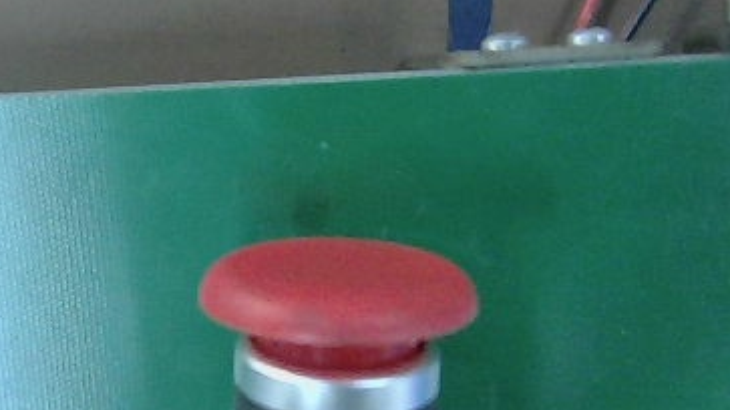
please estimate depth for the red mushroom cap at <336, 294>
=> 13.4cm.
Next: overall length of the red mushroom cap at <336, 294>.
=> 4.1cm.
